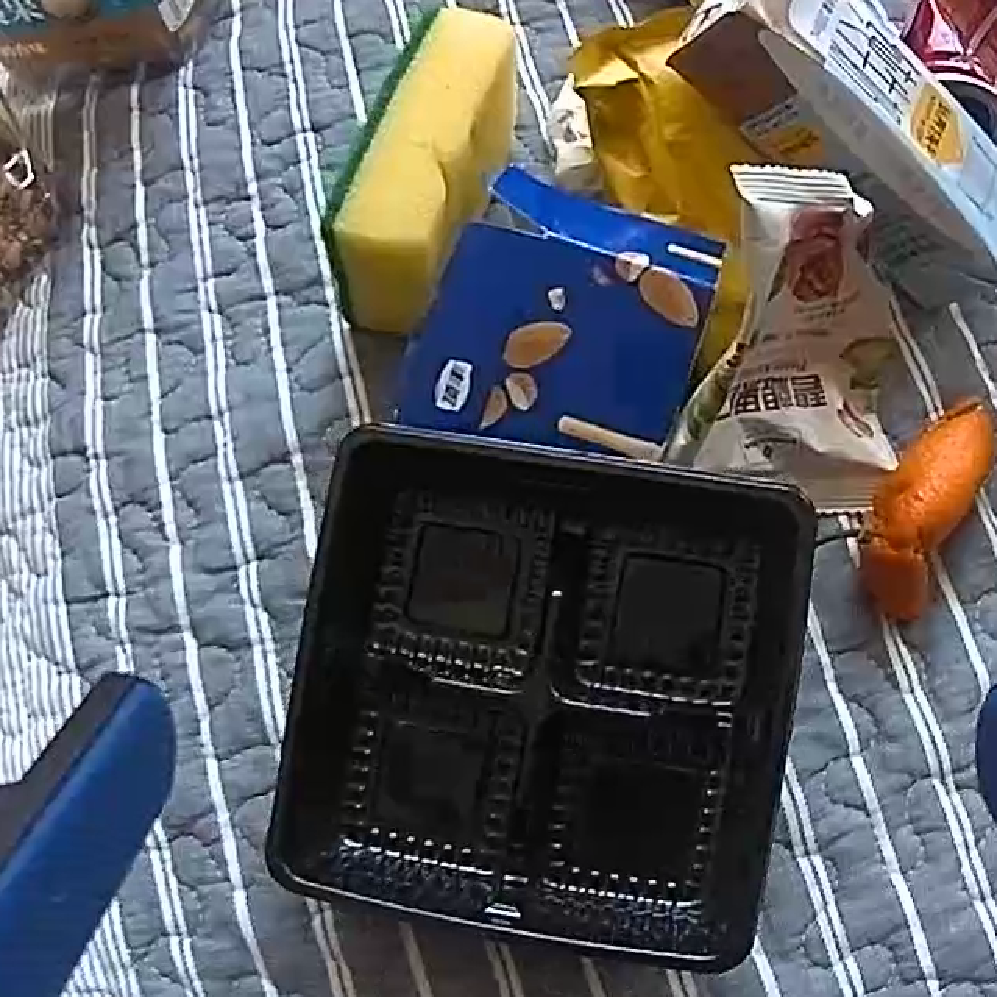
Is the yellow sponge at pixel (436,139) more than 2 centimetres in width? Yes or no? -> Yes
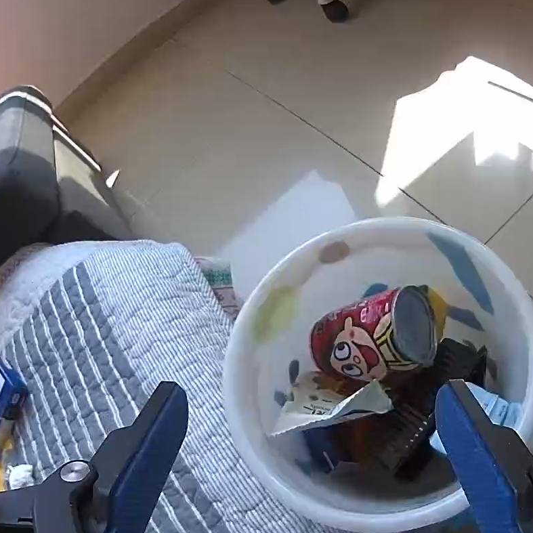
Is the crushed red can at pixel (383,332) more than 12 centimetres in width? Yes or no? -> No
